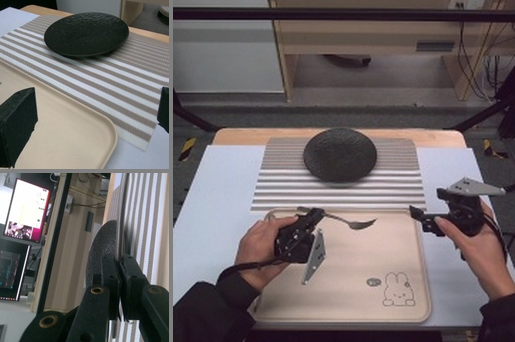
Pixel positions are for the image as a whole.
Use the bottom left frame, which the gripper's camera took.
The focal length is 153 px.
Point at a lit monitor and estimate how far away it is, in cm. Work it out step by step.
Position in the image: (26, 209)
Edge pixels: (20, 238), (33, 184)
Size in the image = sqrt((33 - 20)^2 + (238 - 184)^2) = 56 px
Real size: about 58.3 cm
Distance = focal length * real size / size in the image = 153 * 58.3 / 56 = 159.3 cm
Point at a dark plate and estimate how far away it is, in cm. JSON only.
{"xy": [101, 247], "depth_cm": 41.9}
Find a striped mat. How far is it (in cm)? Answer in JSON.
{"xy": [143, 219], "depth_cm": 29.4}
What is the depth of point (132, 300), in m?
0.07
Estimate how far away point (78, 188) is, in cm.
149.8
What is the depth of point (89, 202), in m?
1.53
